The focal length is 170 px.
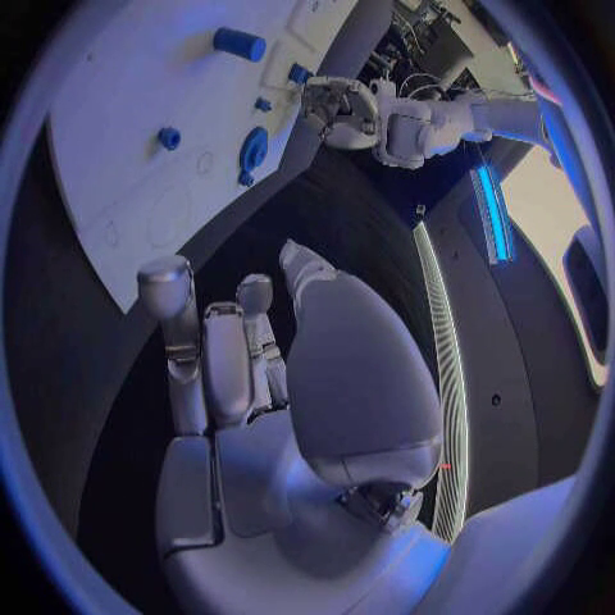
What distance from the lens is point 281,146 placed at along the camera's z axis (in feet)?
1.033

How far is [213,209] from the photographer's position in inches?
8.96

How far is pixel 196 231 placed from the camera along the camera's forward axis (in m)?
0.215

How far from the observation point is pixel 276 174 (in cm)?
40.9

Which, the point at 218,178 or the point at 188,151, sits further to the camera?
the point at 218,178

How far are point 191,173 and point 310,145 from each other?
1.728ft

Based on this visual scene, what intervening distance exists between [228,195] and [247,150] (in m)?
0.072

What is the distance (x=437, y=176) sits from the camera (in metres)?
1.903

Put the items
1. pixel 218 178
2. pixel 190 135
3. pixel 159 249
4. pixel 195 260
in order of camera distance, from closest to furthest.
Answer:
pixel 190 135 → pixel 159 249 → pixel 218 178 → pixel 195 260

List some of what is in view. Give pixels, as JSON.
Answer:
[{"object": "board", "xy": [127, 154]}]

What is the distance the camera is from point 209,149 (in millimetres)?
145

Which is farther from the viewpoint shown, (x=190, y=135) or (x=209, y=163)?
(x=209, y=163)

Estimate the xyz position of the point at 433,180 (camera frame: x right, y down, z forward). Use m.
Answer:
(2.052, -1.606, 1.956)

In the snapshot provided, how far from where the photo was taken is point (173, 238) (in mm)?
172

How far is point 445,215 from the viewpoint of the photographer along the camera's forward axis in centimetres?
195.1

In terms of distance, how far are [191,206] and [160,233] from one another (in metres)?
0.050

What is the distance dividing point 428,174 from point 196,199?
3149mm

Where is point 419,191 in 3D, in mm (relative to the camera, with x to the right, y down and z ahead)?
(1845, -1472, 2122)
